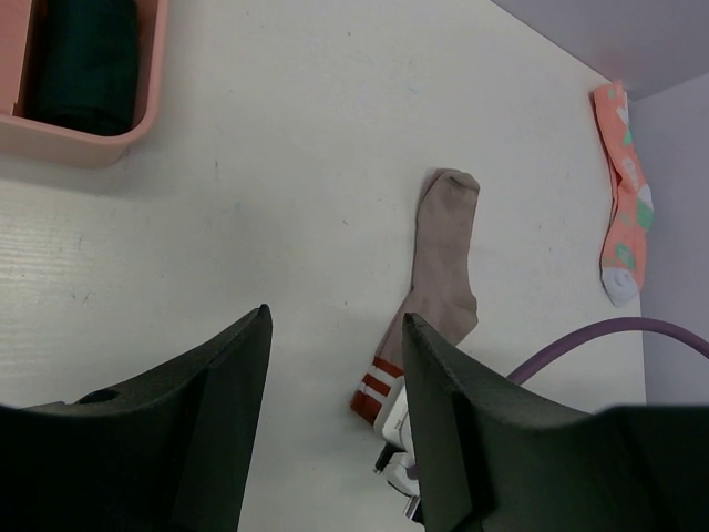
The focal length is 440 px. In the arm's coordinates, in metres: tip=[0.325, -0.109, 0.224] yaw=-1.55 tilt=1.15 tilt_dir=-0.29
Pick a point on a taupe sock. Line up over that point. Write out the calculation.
Taupe sock: at (439, 296)
Spot straight below the gripper: (182, 331)
Offset right in the image ≈ 0.263 m
Offset up in the image ≈ 0.044 m
Image right, in the arm's axes = (cos(yaw), sin(yaw)) = (cos(-1.55), sin(-1.55)) = (0.021, -1.000)
Image up, in the arm's axes = (-sin(yaw), cos(yaw)) = (1.000, 0.021)
Move = offset right × image right + offset up × image up = 0.263 × (0.021, -1.000) + 0.044 × (1.000, 0.021) = (0.050, -0.262) m
Goal = tip + move = (0.325, -0.109) + (0.050, -0.262) = (0.375, -0.371) m
Distance to move = √(0.050² + (-0.262)²) = 0.267 m
Lined up to begin with (within 0.02 m)? 0.267 ≥ 0.02, so no
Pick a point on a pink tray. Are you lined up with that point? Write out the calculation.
Pink tray: at (26, 137)
Spot straight below the gripper: (182, 331)
Offset right in the image ≈ -0.104 m
Offset up in the image ≈ 0.097 m
Image right, in the arm's axes = (cos(yaw), sin(yaw)) = (cos(-1.55), sin(-1.55)) = (0.021, -1.000)
Image up, in the arm's axes = (-sin(yaw), cos(yaw)) = (1.000, 0.021)
Move = offset right × image right + offset up × image up = -0.104 × (0.021, -1.000) + 0.097 × (1.000, 0.021) = (0.095, 0.106) m
Goal = tip + move = (0.325, -0.109) + (0.095, 0.106) = (0.420, -0.003) m
Distance to move = √(0.095² + 0.106²) = 0.142 m
Lined up (within 0.02 m)? 0.142 ≥ 0.02, so no
